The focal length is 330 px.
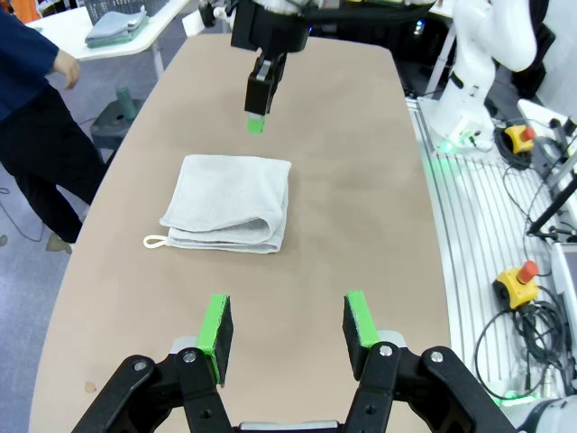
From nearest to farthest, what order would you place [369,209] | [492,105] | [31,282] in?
[369,209] < [31,282] < [492,105]

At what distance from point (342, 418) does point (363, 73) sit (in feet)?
2.45

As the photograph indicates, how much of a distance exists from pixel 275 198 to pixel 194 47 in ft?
1.90

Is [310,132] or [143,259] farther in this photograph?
[310,132]

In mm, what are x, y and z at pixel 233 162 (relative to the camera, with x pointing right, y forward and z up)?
(-94, 565, 105)

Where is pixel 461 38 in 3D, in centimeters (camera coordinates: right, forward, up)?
(43.3, 64.2, 45.8)

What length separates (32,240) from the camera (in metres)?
1.42

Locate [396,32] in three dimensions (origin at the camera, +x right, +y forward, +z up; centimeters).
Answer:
(64.0, 162.4, 111.8)

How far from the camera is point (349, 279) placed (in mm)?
461

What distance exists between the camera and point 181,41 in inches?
98.81

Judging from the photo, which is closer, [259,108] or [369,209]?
[259,108]

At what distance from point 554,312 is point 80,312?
3.069 feet

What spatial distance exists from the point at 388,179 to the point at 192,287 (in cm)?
37.6

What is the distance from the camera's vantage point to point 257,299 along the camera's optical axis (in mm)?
439

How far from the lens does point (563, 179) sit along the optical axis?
738 mm

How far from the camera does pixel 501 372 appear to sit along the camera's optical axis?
0.51 m

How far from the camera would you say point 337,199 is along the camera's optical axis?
53.6cm

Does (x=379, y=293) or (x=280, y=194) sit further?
(x=280, y=194)

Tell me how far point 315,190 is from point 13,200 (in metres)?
2.04

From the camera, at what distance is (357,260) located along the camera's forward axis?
18.82 inches

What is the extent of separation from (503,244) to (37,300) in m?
1.88

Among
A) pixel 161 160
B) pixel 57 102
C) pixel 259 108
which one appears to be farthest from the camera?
pixel 57 102

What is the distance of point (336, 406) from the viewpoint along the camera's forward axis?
1.199ft
